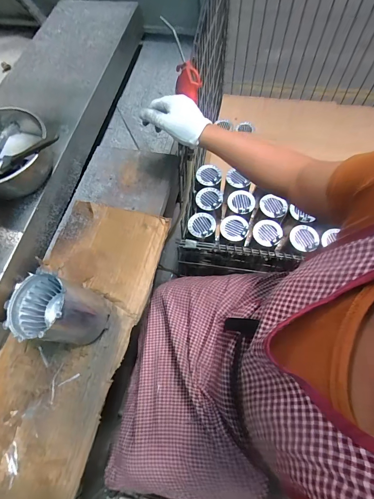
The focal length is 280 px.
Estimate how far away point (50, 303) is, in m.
0.387
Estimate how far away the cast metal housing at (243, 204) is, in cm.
90.3
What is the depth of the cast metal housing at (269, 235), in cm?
85.6
